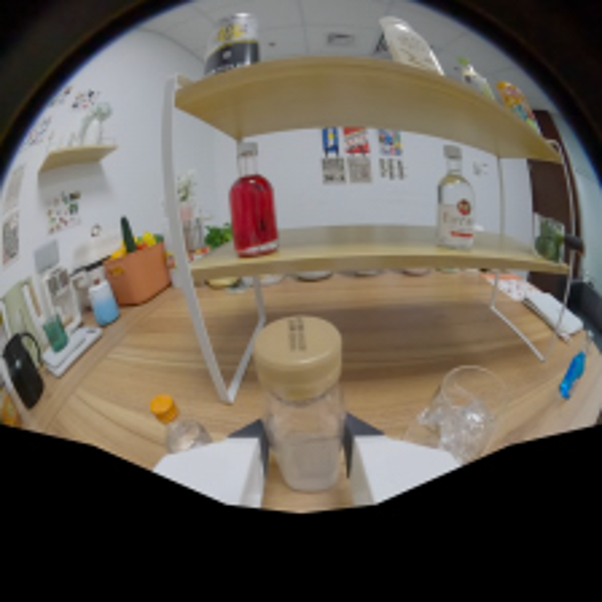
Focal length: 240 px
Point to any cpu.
The camera can't see the cpu from here.

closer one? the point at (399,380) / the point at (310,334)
When the point at (399,380) and the point at (310,334) are compared by distance to the camera, the closer is the point at (310,334).

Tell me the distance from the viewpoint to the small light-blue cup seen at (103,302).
The small light-blue cup seen at (103,302) is at a depth of 43.7 centimetres.

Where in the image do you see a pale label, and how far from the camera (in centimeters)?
(458,202), 15.2 centimetres

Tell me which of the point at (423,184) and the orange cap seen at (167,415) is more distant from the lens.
Given the point at (423,184) and the orange cap seen at (167,415), the farther one from the lens is the point at (423,184).

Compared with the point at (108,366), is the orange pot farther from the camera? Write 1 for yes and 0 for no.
1

